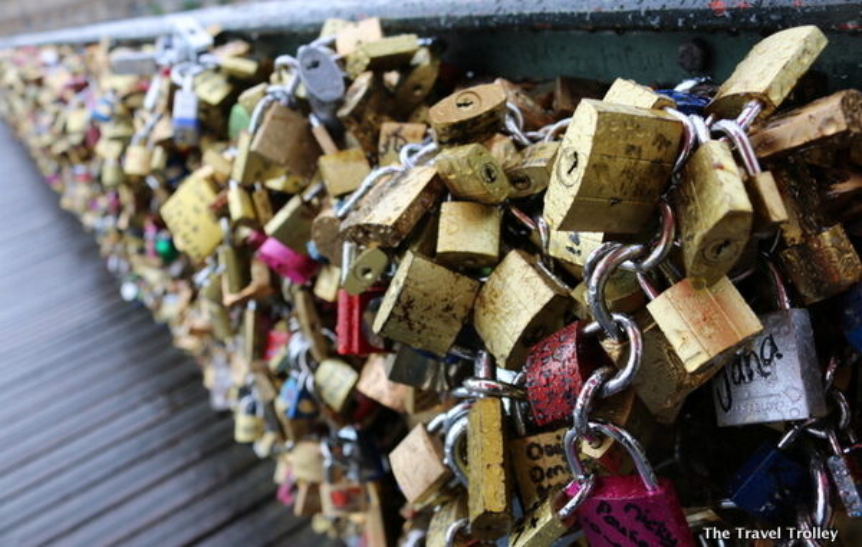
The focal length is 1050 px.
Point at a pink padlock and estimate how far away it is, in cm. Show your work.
Position in the image: (286, 262)
Edges: (260, 246), (313, 274)
Size in pixels = √((313 − 260)² + (274 − 246)²) = 60 px
True size ≈ 3.5 cm
Depth = focal length × true size ÷ size in pixels = 1050 × 3.5 ÷ 60 = 61.2 cm
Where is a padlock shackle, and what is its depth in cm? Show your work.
Position in the image: (621, 441)
Edges: (563, 438), (654, 470)
Size in pixels = √((654 − 563)² + (470 − 438)²) = 96 px
True size ≈ 3.4 cm
Depth = focal length × true size ÷ size in pixels = 1050 × 3.4 ÷ 96 = 37.2 cm
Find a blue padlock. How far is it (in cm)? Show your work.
Position in the image: (770, 483)
Edges: (754, 514), (795, 429)
Size in pixels = √((795 − 754)² + (514 − 429)²) = 94 px
True size ≈ 3.5 cm
Depth = focal length × true size ÷ size in pixels = 1050 × 3.5 ÷ 94 = 39.1 cm
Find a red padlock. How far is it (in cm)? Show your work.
Position in the image: (561, 372)
Edges: (536, 424), (585, 323)
Size in pixels = √((585 − 536)² + (424 − 323)²) = 112 px
True size ≈ 4.2 cm
Depth = focal length × true size ÷ size in pixels = 1050 × 4.2 ÷ 112 = 39.4 cm
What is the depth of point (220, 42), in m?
0.80
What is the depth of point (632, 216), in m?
0.36
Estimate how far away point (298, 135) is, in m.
0.59
